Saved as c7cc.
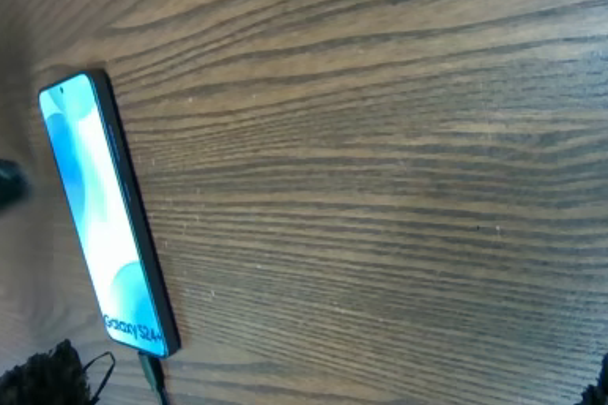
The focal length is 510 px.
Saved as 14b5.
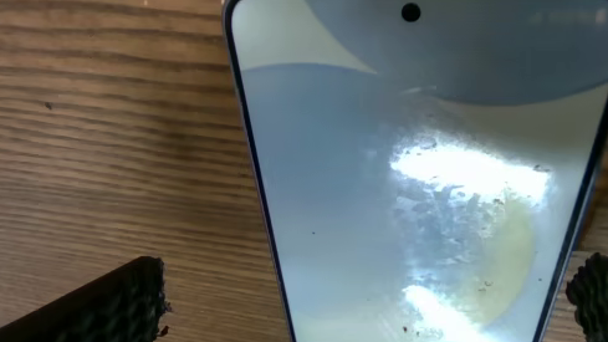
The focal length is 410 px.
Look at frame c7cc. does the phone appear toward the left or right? Left
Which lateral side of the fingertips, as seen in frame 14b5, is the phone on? Right
